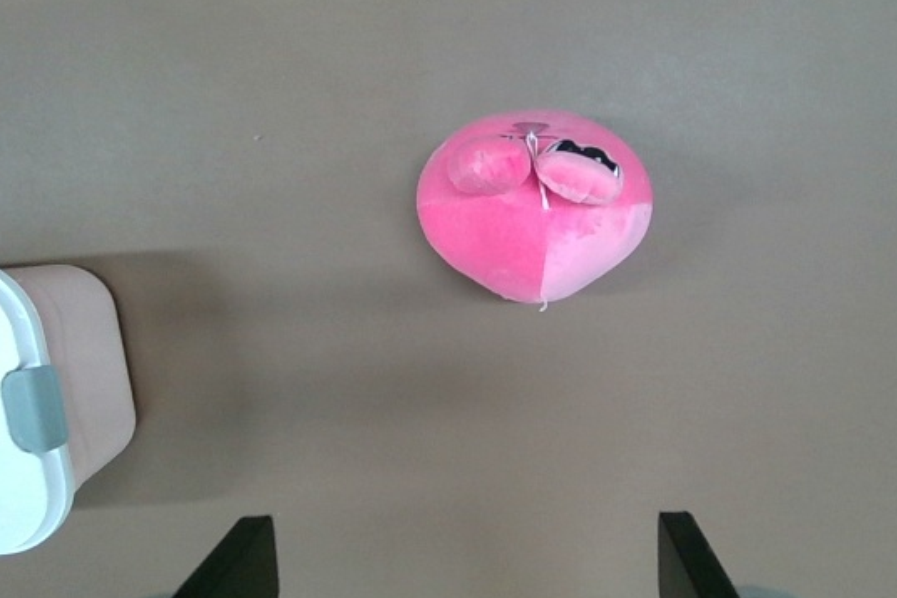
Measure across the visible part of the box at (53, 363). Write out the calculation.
True size ≈ 22.6 cm
Edge pixels: (53, 265), (53, 533)
Apparent size = 533 − 265 = 268 px
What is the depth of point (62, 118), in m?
0.601
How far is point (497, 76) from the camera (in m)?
0.575
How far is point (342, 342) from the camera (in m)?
0.624
